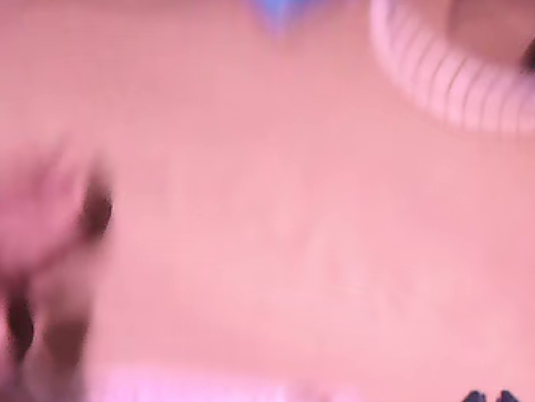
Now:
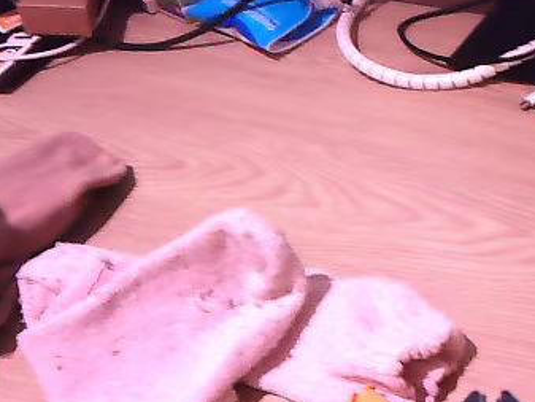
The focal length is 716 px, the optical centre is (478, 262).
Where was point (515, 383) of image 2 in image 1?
out of view
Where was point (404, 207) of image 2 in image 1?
[459, 296]
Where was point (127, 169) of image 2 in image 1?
[90, 177]
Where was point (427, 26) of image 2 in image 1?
[485, 0]
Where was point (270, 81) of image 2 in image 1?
[281, 59]
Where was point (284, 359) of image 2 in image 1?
out of view
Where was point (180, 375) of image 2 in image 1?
out of view
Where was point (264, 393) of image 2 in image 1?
out of view
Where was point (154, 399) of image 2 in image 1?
out of view
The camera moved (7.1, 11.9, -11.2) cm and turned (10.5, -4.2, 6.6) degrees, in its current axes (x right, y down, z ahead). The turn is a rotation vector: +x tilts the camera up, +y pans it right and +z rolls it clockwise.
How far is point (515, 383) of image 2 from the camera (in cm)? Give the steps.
Same point in image 1: out of view, so can't triangulate
Depth ≈ 36.2 cm
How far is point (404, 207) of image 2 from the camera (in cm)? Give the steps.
Same point in image 1: (459, 296)
Lens distortion: small
Without the rotation = (459, 296) rotated by (-10.5, 4.2, -6.6) degrees = (524, 429)
Shift in y = 429 - 207 = 222 px
Pixels from centre = 429 - 262 = 167 px
Depth = (focal length × move down - pixels from centre × move ahead) / shift = (716 × 11.9 - 167 × (-11.2)) / 222 = (8520.4 - (-1870.4)) / 222 = 10390.8 / 222 = 46.8 cm
